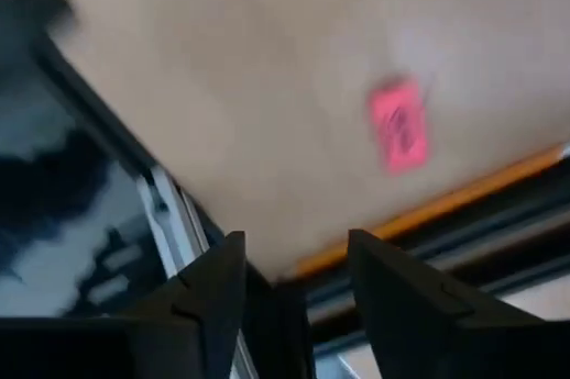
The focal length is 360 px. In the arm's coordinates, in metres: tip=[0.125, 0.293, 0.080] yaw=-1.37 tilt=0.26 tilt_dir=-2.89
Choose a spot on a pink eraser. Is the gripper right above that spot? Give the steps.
Pink eraser: pixel (397, 123)
Where the gripper would land: (279, 118)
Error right in the image ≈ 0.060 m
Error up in the image ≈ -0.001 m
Image right, in the arm's axes = (cos(yaw), sin(yaw)) = (cos(-1.37), sin(-1.37)) = (0.199, -0.980)
Image up, in the arm's axes = (-sin(yaw), cos(yaw)) = (0.980, 0.199)
Move = error right · image right + error up · image up = 0.060 · (0.199, -0.980) + (-0.001) · (0.980, 0.199) = (0.011, -0.059) m
Target = tip + move = (0.125, 0.293) + (0.011, -0.059) = (0.136, 0.234) m
Length of the move = √(0.011² + (-0.059)²) = 0.060 m
Lined up (within 0.02 m)? 0.060 ≥ 0.02, so no
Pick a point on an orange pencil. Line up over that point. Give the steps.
Orange pencil: pixel (479, 193)
Where the gripper would land: (279, 118)
Error right in the image ≈ 0.118 m
Error up in the image ≈ -0.046 m
Image right, in the arm's axes = (cos(yaw), sin(yaw)) = (cos(-1.37), sin(-1.37)) = (0.199, -0.980)
Image up, in the arm's axes = (-sin(yaw), cos(yaw)) = (0.980, 0.199)
Move = error right · image right + error up · image up = 0.118 · (0.199, -0.980) + (-0.046) · (0.980, 0.199) = (-0.022, -0.125) m
Target = tip + move = (0.125, 0.293) + (-0.022, -0.125) = (0.103, 0.168) m
Length of the move = √((-0.022)² + (-0.125)²) = 0.127 m
Lined up to begin with (within 0.02 m)? 0.127 ≥ 0.02, so no
